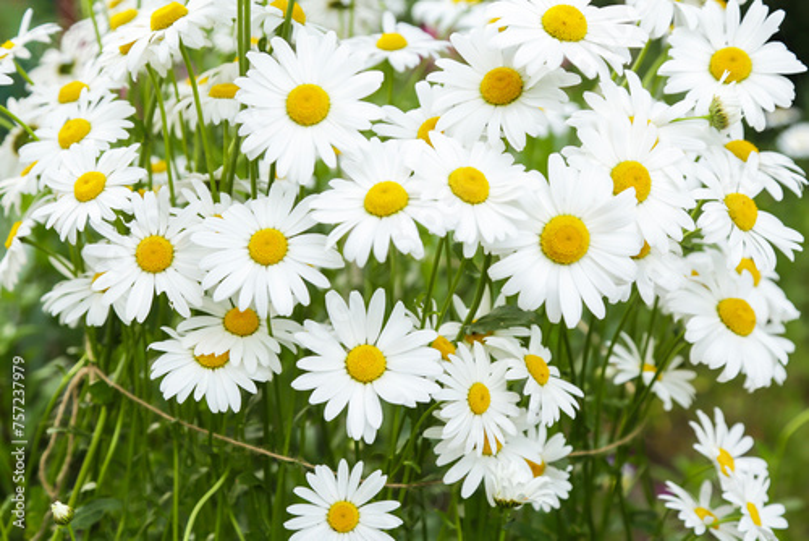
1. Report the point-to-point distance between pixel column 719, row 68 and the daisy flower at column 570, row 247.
5.5 inches
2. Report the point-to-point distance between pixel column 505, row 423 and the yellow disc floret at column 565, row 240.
3.4 inches
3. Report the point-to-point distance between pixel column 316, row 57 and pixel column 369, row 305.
4.2 inches
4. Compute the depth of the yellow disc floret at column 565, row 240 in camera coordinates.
19.5 inches
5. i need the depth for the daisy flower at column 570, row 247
19.5 inches
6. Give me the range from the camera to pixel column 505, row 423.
20.8 inches
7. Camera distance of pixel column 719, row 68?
22.5 inches
